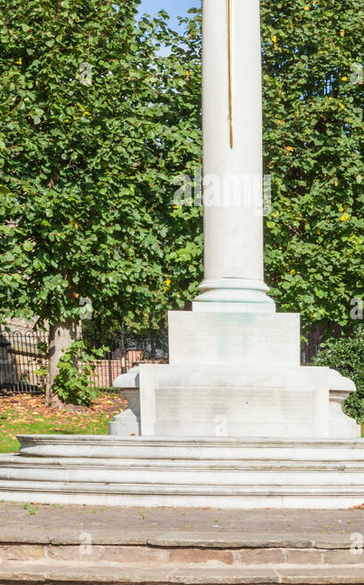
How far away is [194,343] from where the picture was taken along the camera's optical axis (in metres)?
11.6

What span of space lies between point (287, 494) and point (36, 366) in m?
22.4

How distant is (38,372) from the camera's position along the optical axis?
78.1 feet

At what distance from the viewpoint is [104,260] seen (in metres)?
21.6

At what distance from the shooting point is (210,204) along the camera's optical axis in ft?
40.8

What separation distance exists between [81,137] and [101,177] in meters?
0.95

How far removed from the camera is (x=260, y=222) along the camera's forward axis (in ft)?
41.2

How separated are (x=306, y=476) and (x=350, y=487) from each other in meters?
0.43

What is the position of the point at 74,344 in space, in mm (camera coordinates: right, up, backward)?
(-2351, -1120, -22881)

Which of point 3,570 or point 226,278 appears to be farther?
point 226,278

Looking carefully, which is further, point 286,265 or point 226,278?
point 286,265

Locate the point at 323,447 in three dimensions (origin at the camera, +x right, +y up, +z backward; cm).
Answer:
(144, -157, -1056)

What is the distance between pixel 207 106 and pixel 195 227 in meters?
9.86

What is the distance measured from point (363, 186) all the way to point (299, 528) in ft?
51.9

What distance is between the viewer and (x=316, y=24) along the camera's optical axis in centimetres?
2338

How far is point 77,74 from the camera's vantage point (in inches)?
885

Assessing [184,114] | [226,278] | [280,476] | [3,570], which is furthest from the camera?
[184,114]

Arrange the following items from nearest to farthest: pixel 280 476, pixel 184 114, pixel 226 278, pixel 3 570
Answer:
pixel 3 570, pixel 280 476, pixel 226 278, pixel 184 114

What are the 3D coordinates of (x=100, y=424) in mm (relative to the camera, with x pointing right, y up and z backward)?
(-1584, -2571, -20489)

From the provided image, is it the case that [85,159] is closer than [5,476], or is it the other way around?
[5,476]

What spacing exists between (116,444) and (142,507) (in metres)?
1.06

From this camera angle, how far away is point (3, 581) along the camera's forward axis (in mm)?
7262

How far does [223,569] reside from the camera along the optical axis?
7.30 metres
